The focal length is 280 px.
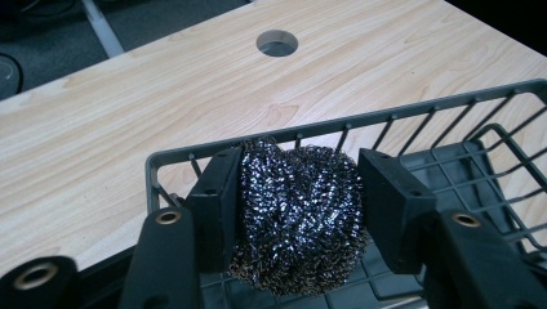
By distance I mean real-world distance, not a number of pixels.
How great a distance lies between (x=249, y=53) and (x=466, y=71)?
24.8cm

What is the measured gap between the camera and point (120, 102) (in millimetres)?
275

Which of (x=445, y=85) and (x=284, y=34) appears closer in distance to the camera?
(x=445, y=85)

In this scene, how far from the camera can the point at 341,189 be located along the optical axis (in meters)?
0.093

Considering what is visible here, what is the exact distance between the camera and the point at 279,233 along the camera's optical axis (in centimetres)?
8.7

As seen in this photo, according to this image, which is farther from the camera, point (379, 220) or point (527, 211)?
point (527, 211)

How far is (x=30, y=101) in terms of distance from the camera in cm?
27.2

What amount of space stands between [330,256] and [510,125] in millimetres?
298

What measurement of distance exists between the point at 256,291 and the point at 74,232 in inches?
5.79

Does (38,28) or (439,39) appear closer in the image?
(439,39)

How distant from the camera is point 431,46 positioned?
1.105 feet

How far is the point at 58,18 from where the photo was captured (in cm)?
134.7

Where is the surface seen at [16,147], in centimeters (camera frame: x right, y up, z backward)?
(-22.7, 0.7, -24.5)

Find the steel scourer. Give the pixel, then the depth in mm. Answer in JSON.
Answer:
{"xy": [297, 219], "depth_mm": 88}

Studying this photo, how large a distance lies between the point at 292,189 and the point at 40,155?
0.257 metres

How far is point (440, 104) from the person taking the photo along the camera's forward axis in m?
0.156

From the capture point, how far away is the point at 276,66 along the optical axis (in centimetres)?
31.1

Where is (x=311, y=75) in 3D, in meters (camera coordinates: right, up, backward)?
(0.041, 0.087, -0.306)
